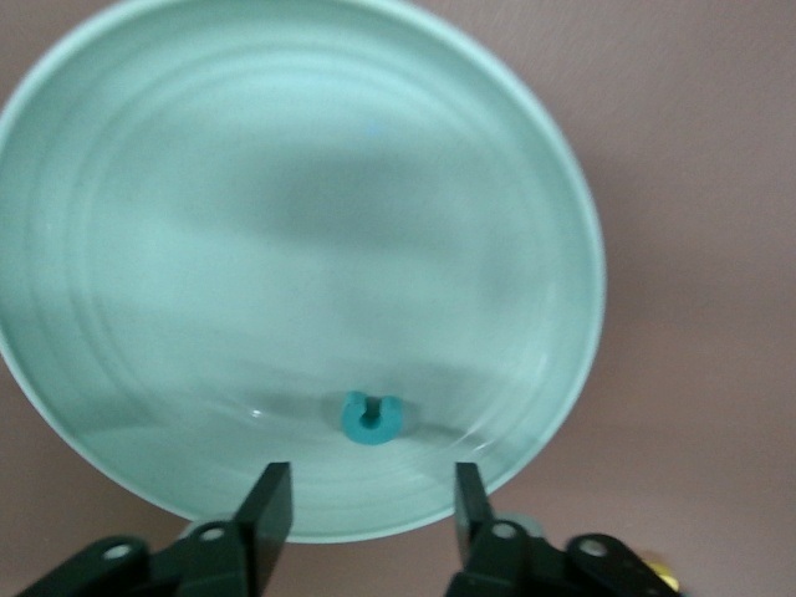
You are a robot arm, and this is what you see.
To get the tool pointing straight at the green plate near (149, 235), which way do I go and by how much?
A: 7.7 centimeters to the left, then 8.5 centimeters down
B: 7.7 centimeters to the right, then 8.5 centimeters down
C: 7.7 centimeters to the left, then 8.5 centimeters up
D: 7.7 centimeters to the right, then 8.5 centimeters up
C
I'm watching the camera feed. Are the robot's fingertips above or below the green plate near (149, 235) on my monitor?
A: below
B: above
A
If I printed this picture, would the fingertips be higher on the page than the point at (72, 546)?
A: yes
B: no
A
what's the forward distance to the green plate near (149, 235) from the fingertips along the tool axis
0.9 centimeters.
